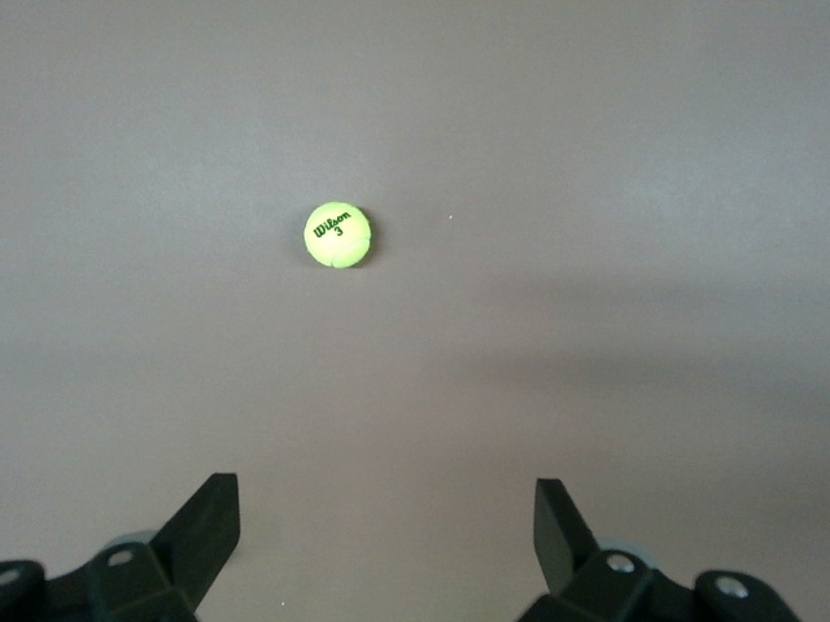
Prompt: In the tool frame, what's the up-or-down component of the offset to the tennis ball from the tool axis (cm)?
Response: up by 11.5

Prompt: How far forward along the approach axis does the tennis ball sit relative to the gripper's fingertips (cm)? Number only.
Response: 35.2

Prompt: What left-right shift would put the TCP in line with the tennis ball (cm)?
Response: left by 7.1

